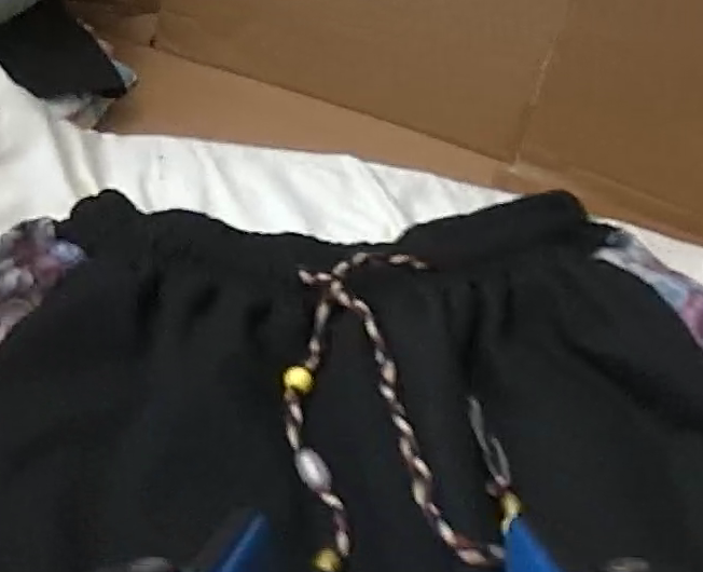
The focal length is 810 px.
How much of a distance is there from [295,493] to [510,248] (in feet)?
0.569

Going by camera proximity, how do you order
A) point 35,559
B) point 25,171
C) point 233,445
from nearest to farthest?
point 35,559 → point 233,445 → point 25,171

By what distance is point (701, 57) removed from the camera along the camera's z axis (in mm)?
460

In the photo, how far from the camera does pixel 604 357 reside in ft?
1.224

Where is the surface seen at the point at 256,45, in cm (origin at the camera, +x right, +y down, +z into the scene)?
(-7.2, -18.0, 57.6)

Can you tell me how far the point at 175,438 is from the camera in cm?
31.5

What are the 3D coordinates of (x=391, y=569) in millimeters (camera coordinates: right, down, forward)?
(15, 108, 292)

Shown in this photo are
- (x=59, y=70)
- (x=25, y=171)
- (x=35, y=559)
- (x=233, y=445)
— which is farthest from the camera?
(x=59, y=70)

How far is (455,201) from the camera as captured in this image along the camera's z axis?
1.578 feet

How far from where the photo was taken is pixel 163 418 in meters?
0.319

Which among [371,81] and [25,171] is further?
[371,81]

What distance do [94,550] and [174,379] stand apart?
0.271ft

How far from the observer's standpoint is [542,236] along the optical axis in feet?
1.359

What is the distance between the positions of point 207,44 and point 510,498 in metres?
0.426

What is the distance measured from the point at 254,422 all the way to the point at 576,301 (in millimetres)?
174

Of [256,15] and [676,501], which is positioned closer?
[676,501]

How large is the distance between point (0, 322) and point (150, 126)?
23.9 cm

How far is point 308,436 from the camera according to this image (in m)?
0.332

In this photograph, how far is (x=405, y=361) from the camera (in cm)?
35.2

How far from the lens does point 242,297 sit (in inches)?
14.41

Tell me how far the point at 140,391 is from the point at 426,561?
137 mm

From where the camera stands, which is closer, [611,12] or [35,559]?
[35,559]

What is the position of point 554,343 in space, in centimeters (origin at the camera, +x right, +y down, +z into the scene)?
(9.9, 2.8, 38.1)
